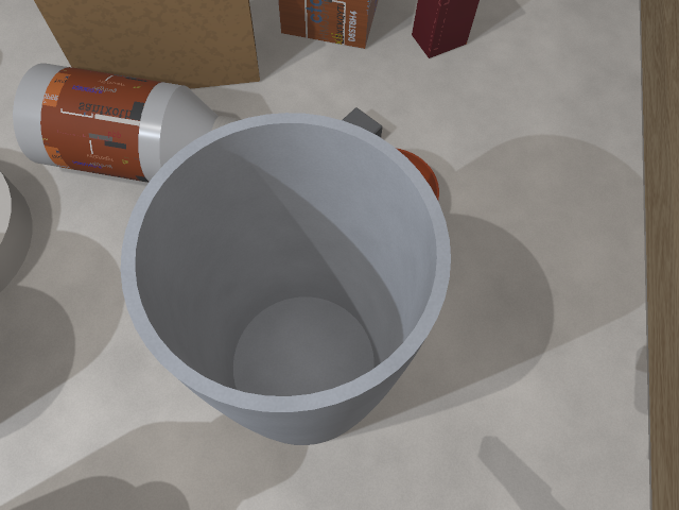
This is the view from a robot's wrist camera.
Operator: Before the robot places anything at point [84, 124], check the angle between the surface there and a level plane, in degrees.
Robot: ~37°.
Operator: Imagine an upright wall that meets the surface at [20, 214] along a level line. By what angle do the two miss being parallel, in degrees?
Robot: ~0°.
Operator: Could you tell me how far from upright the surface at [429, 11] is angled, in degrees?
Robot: ~0°.
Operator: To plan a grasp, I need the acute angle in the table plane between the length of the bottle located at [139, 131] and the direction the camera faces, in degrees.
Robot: ~82°.
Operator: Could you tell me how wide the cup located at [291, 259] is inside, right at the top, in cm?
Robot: ~8.6 cm.
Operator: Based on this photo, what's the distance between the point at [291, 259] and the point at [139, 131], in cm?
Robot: ~10.5 cm.
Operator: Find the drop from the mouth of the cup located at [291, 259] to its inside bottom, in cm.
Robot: ~13.8 cm.
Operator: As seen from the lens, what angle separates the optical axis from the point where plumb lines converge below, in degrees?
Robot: ~25°.
